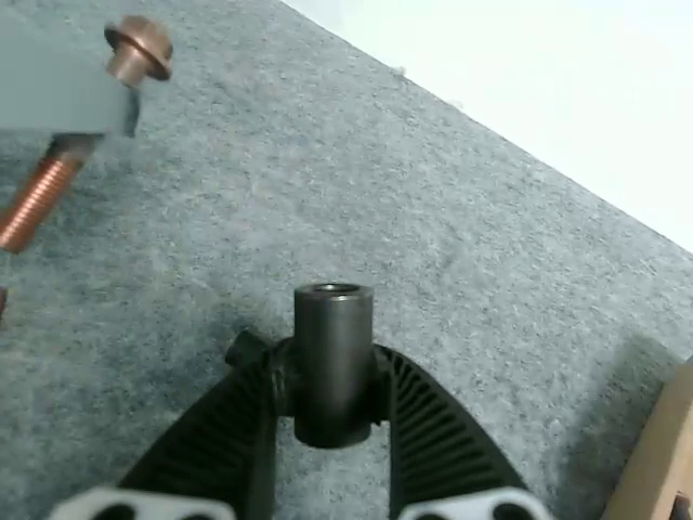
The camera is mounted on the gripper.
Judge whether the sleeve at 335,359 lies more than 17 centimeters away from the camera. (yes/no) Answer: No
Could you estimate how far pixel 87,377 is from the camera? Answer in centimetres. Answer: Roughly 18.1 centimeters
Give the depth of pixel 314,196 relative to the camera. Answer in centimetres. Answer: Roughly 29.3 centimeters
whats closer to the camera pixel 101,327 or pixel 296,150 Answer: Pixel 101,327
Which is closer: pixel 670,302, pixel 606,387? Answer: Pixel 606,387
